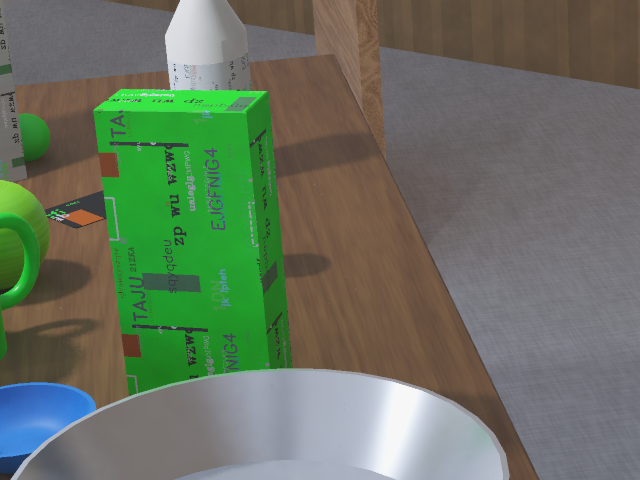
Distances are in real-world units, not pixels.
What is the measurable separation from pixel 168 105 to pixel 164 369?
0.158 metres

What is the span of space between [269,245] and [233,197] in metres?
0.041

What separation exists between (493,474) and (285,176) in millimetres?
577

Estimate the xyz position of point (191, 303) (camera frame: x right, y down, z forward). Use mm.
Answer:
(-73, 36, 972)

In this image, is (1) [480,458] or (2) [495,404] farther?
(2) [495,404]

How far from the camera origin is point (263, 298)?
95.8cm

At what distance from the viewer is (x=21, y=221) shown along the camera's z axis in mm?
1088

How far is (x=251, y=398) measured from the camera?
3.012 feet

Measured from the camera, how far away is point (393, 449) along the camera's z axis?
0.889 metres

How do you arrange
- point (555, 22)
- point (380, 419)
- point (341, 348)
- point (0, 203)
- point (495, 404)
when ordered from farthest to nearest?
1. point (555, 22)
2. point (0, 203)
3. point (341, 348)
4. point (495, 404)
5. point (380, 419)

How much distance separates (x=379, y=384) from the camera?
901 mm

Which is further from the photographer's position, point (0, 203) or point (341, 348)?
point (0, 203)

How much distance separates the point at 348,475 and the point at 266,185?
0.562 feet

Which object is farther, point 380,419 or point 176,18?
point 176,18

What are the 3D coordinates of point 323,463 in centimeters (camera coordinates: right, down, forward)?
(0.2, 11.8, 90.6)

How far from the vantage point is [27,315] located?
113.1cm

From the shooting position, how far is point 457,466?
0.851 meters

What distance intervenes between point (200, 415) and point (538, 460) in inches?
50.37

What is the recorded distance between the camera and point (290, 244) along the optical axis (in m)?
1.216

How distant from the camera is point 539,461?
2.132m

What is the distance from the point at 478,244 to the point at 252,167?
6.283 feet

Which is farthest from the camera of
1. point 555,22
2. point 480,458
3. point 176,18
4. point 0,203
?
point 555,22

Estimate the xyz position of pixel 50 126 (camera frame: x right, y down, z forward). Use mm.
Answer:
(-240, -101, 1528)
